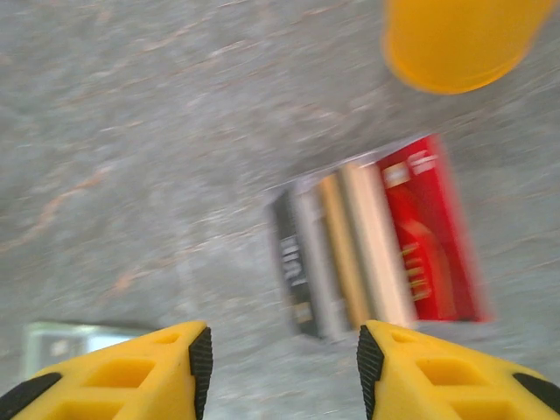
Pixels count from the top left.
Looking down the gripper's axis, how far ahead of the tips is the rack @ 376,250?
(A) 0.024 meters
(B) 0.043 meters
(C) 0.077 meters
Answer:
(C) 0.077 meters
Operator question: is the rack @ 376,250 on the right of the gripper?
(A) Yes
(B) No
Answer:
(A) Yes
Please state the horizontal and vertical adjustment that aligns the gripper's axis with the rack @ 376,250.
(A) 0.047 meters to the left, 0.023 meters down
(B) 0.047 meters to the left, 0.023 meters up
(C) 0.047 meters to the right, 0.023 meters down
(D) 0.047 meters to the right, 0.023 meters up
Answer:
(C) 0.047 meters to the right, 0.023 meters down
